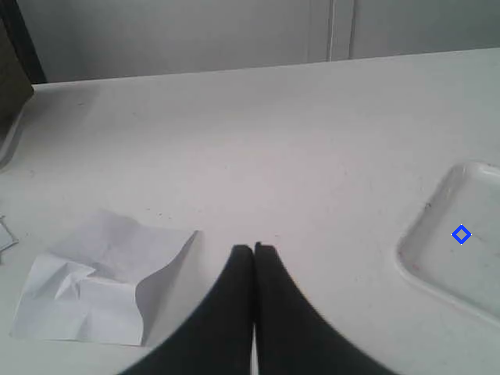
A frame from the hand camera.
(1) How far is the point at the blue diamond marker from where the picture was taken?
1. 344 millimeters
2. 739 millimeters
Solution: 1. 344 millimeters
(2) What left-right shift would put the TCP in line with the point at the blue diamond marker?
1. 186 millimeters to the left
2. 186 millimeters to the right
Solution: 2. 186 millimeters to the right
